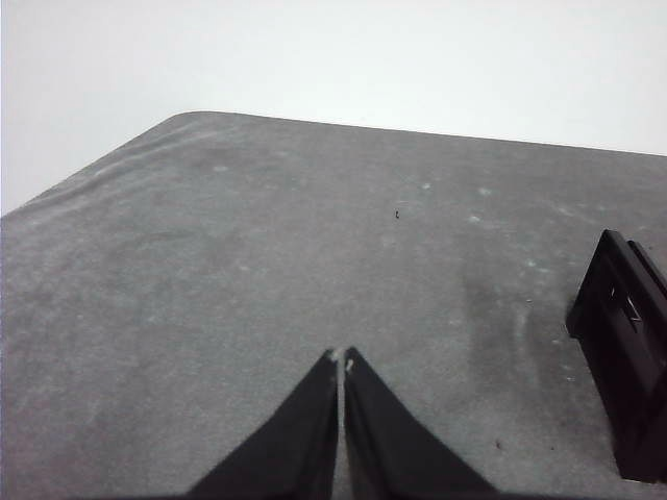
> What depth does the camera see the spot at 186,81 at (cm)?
About 71 cm
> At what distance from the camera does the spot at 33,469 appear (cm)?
About 23 cm
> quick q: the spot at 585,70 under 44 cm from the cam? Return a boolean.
False
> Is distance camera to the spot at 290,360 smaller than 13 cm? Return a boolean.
False
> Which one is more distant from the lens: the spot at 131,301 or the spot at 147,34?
The spot at 147,34
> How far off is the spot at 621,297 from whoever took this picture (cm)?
About 27 cm
